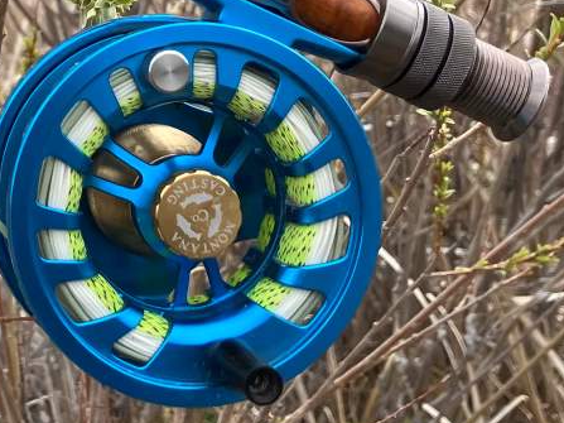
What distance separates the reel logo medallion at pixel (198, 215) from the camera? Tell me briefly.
The reel logo medallion at pixel (198, 215) appears at a camera distance of 0.56 meters.
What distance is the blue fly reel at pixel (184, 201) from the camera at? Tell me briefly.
Along the camera's viewing axis, the blue fly reel at pixel (184, 201) is 0.56 meters out.
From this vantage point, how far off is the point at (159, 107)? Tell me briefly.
The camera is separated from the point at (159, 107) by 0.58 meters.
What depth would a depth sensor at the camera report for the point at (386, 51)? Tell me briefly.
The point at (386, 51) sits 0.58 meters from the camera.
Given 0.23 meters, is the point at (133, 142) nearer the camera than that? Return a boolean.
false
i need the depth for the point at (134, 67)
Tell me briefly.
The camera sees the point at (134, 67) at a depth of 0.56 meters.
